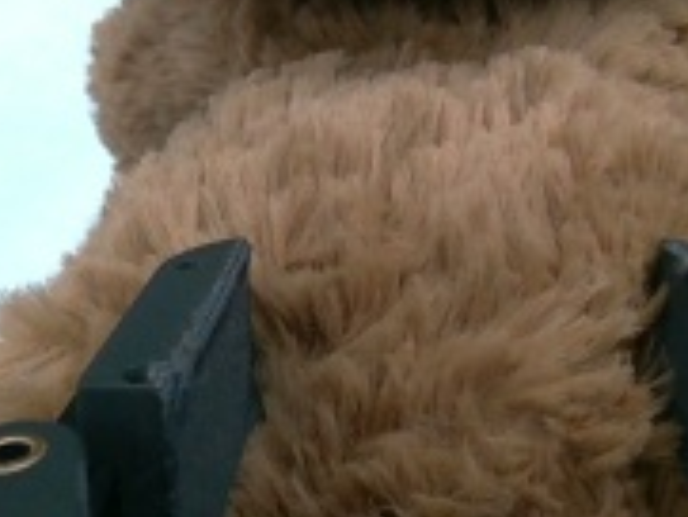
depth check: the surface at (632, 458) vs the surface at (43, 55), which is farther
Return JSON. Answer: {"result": "surface at (43, 55)"}
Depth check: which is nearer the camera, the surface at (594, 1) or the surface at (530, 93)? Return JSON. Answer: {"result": "surface at (530, 93)"}
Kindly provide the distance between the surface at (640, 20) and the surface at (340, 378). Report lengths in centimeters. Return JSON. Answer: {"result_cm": 8.2}
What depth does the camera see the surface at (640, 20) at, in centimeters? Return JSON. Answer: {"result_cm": 13.1}
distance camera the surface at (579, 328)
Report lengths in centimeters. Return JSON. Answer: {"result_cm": 9.0}
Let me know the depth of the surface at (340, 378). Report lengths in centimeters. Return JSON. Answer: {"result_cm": 9.0}
